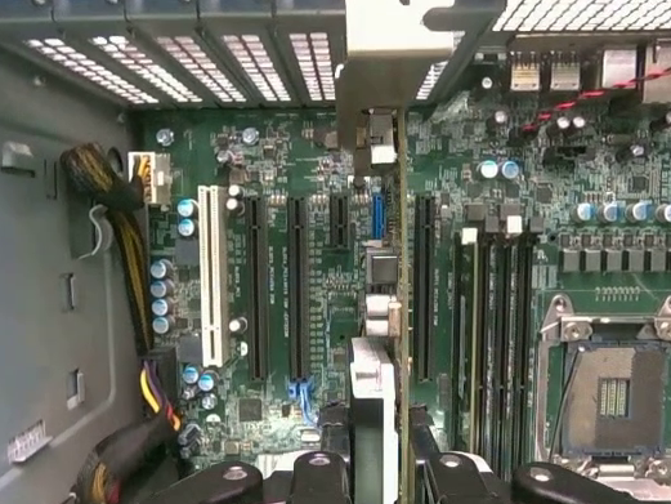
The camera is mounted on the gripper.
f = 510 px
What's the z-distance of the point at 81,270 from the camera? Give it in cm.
20.6 cm, roughly.
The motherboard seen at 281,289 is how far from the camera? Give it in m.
Approximately 0.251 m.
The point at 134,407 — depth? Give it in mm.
248 mm from the camera.
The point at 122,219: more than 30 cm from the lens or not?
nope
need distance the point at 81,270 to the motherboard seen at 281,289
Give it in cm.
Estimated: 8.9 cm.
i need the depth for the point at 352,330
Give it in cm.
Looks like 25.1 cm.
